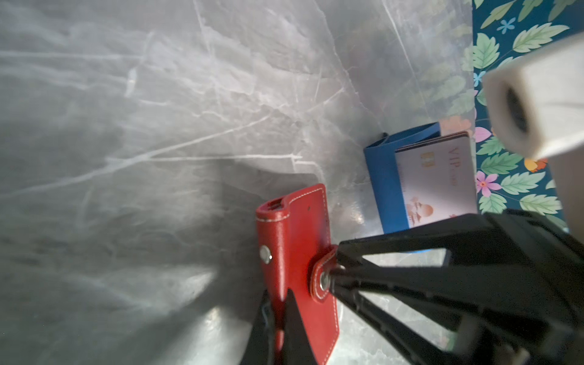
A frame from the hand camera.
- Need to align with the blue tray seen at 382,176: what's my horizontal and vertical correction?
1: right 9 cm and up 1 cm 2: left 9 cm and up 1 cm
- 1
- Figure out the distance from the fingertips to the whitish-pink credit card seen at 436,176.
1: 16 cm 2: 32 cm
- 1
- How far forward is the blue tray seen at 382,176, measured from the fingertips along where the gripper points?
1: 6 cm 2: 4 cm 3: 10 cm 4: 2 cm
- 3
